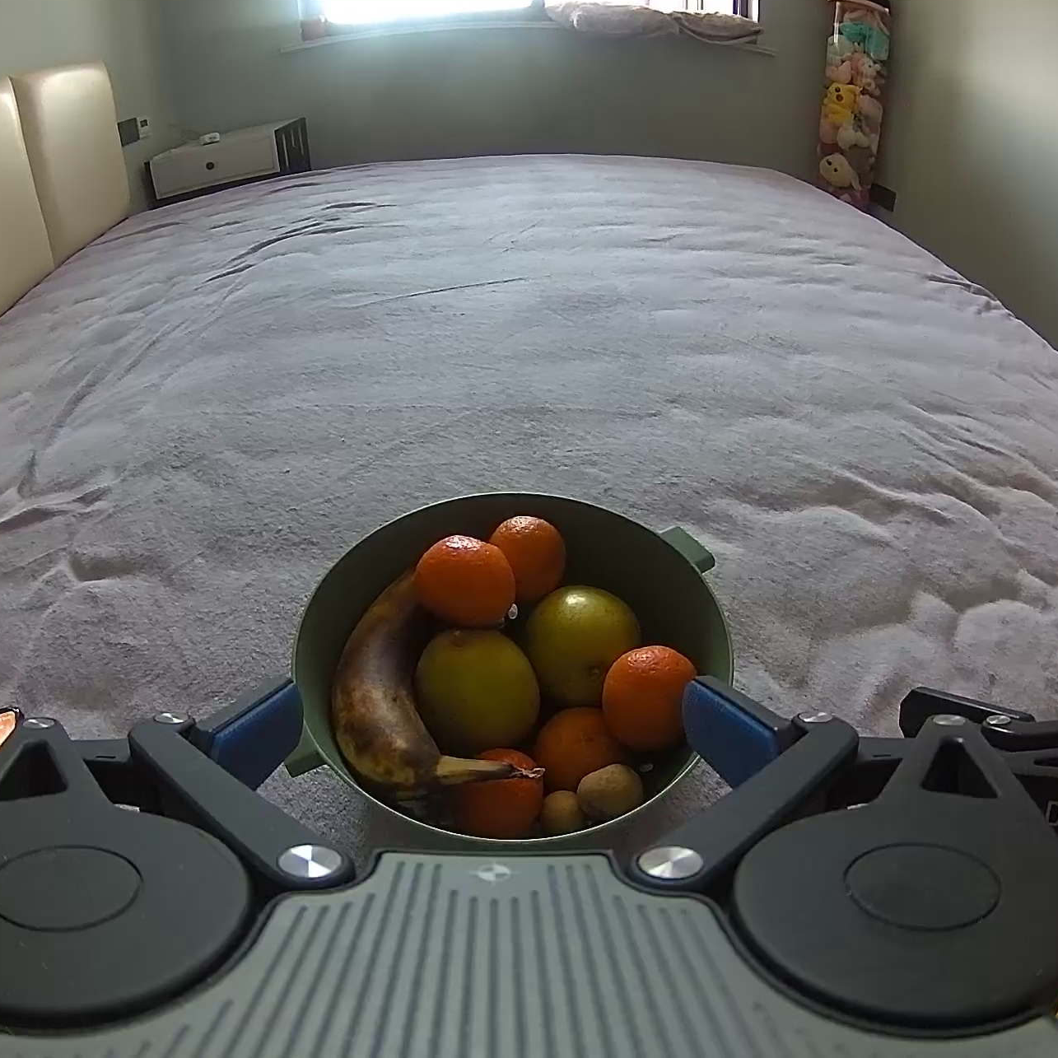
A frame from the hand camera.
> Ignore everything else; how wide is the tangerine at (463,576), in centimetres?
4.7 cm.
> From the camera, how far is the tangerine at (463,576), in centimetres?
28.4 cm.
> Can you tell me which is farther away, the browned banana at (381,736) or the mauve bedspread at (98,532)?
The mauve bedspread.
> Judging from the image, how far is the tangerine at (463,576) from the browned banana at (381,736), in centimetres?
8.3 cm.
